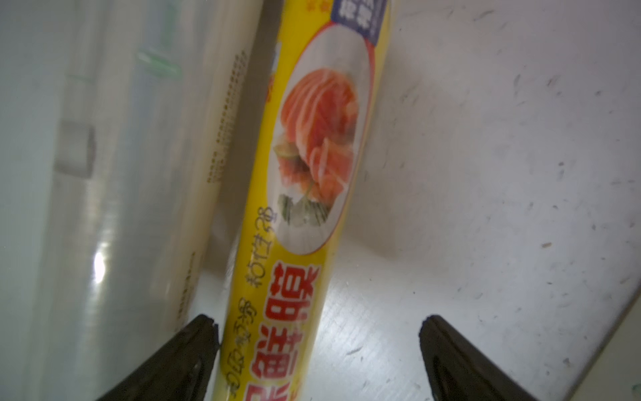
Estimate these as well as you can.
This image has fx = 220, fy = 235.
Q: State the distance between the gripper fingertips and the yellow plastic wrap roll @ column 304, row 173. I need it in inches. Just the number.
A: 2.5
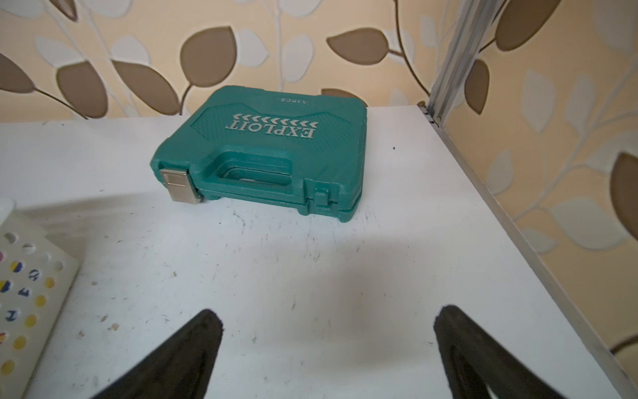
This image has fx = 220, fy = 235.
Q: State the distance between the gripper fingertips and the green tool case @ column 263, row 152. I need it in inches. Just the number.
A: 8.1
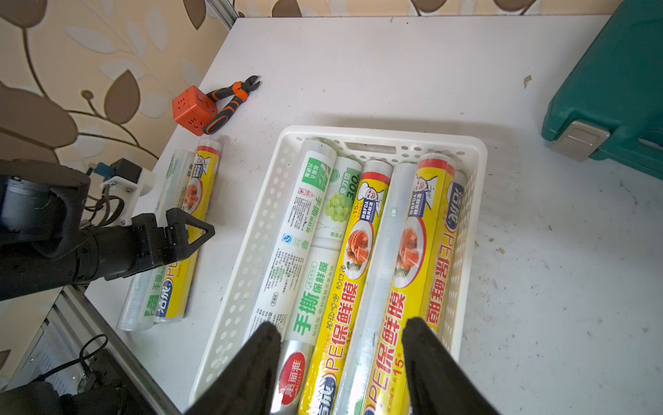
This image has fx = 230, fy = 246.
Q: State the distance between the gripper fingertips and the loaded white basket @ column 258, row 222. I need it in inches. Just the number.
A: 9.4
